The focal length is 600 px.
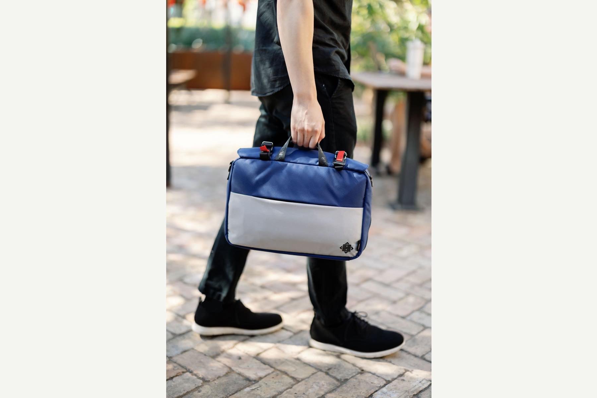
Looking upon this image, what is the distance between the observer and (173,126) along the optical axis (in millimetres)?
7254

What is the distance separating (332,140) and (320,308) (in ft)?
2.26

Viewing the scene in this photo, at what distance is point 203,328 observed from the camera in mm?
2398

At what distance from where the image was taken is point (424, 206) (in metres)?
4.46

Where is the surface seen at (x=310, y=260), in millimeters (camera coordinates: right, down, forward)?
(45, 226, 2207)

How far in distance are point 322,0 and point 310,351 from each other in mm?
1305

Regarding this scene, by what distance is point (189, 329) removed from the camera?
2492mm

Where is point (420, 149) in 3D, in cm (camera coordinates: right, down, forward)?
(86, -35, 425)

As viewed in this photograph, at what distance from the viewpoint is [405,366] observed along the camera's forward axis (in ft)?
7.35

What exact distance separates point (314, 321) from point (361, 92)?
5.88 meters

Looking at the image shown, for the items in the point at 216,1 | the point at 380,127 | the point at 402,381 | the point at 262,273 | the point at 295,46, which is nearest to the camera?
the point at 295,46

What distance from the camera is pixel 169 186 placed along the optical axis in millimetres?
4680

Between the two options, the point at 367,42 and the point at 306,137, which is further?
the point at 367,42

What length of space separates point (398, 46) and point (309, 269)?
12.4 ft

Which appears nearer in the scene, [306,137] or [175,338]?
[306,137]

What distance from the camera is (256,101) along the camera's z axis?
389 inches

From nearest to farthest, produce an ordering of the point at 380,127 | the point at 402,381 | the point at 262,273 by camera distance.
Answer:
the point at 402,381
the point at 262,273
the point at 380,127

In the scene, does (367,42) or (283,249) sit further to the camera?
(367,42)

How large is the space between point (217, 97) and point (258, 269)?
289 inches

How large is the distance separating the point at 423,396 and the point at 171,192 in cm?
294

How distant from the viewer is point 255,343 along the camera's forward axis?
7.87 feet

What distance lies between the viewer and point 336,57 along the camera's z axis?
1.91 metres

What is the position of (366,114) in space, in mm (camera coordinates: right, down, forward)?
(935, -1147, 8188)
